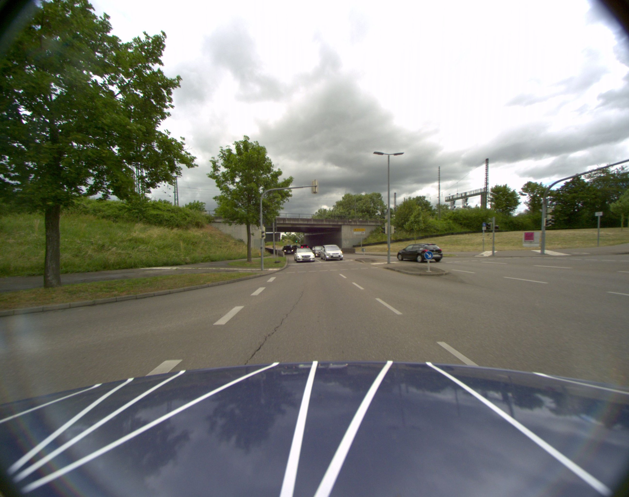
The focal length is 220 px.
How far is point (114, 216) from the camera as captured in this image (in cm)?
2561

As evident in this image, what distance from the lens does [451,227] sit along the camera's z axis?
43099 mm

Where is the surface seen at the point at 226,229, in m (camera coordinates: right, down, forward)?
(-14.29, -3.42, 35.40)

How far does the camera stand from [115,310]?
668 cm

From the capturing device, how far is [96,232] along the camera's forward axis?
1949cm

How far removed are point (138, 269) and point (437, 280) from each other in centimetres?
1765

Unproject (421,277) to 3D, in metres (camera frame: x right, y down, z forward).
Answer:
(4.99, 1.26, 10.47)

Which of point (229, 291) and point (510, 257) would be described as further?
point (510, 257)

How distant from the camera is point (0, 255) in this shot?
12414 millimetres

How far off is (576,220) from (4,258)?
81.4m

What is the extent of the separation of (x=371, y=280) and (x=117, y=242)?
1927 cm

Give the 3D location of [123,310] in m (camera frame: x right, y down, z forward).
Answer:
(-5.94, 1.82, 6.81)

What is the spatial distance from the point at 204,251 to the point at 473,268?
23317 mm

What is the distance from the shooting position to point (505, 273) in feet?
36.1

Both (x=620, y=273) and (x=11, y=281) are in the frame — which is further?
(x=11, y=281)

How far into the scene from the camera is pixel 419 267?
15386mm

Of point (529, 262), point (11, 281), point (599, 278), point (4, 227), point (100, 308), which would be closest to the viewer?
point (100, 308)

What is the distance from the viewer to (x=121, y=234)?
2013cm

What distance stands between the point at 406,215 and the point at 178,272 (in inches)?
1492

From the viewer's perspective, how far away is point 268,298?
759 centimetres

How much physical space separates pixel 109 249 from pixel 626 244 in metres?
42.4

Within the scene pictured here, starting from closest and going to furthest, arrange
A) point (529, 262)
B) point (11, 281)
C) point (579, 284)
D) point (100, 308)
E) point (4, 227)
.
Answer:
1. point (100, 308)
2. point (579, 284)
3. point (11, 281)
4. point (529, 262)
5. point (4, 227)

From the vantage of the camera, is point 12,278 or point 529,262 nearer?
point 12,278
